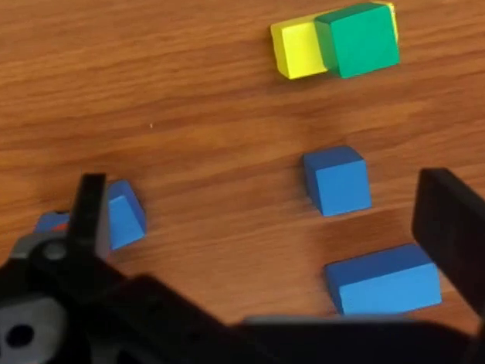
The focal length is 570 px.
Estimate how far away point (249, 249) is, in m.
0.367
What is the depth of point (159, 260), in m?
0.367
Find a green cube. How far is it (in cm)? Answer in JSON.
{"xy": [355, 28], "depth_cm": 27.7}
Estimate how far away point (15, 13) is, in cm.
32.5
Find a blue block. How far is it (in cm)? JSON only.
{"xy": [338, 187], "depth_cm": 32.8}
